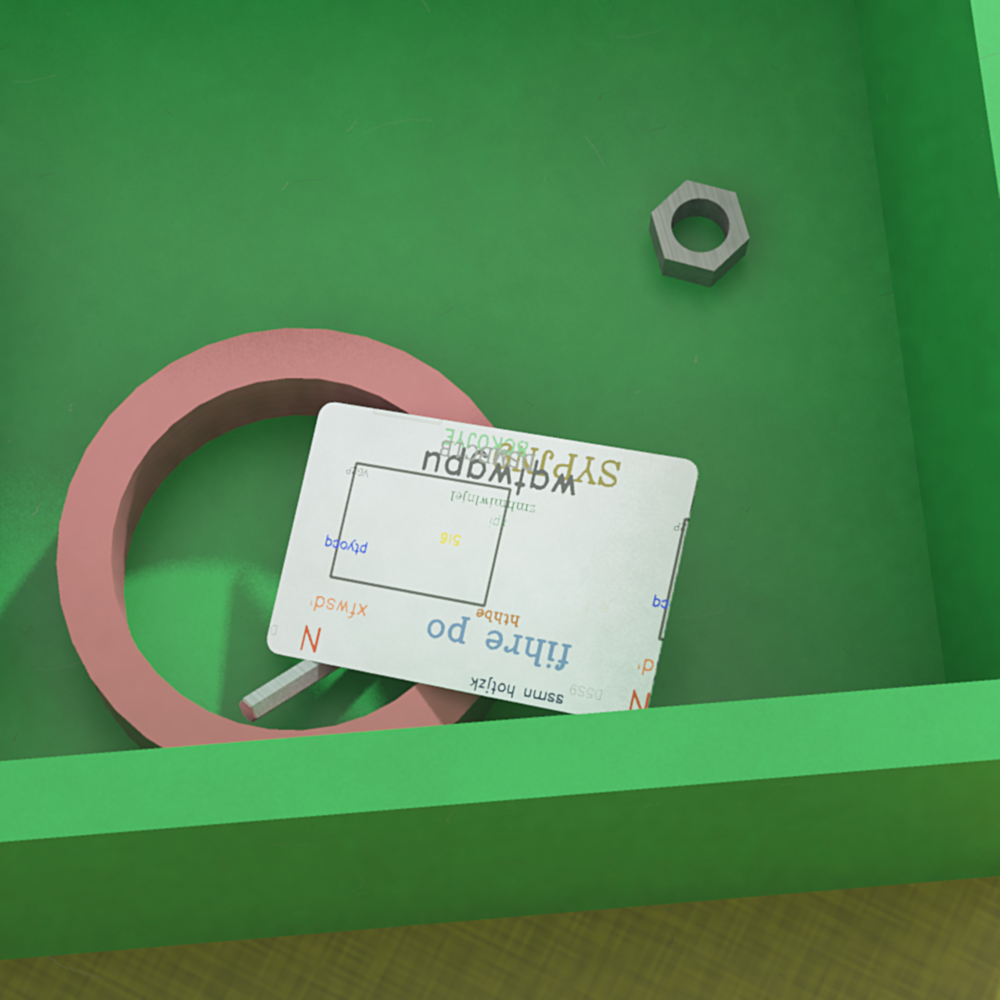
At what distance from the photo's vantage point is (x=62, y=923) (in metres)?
0.584

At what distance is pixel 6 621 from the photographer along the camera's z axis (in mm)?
638

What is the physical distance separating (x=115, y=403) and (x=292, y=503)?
4.5 cm

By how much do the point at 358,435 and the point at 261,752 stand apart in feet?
0.422

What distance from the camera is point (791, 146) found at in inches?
26.48

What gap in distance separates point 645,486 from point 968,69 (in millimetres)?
104

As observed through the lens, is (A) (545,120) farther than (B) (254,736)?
Yes

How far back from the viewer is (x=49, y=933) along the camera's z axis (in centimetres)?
59.4

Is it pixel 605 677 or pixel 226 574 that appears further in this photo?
pixel 226 574

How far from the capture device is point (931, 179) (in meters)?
0.607

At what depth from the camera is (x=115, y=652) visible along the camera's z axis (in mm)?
611

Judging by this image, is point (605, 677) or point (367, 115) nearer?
point (605, 677)

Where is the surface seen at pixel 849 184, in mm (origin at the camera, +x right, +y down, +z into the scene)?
(78, -71, 670)

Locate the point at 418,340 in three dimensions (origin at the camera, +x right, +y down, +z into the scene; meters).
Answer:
(-0.018, -0.035, 0.658)

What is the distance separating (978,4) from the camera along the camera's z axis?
1.817ft

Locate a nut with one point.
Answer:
[706, 207]

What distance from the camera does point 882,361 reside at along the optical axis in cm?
65.7

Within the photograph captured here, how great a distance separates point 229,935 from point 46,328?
0.464 ft
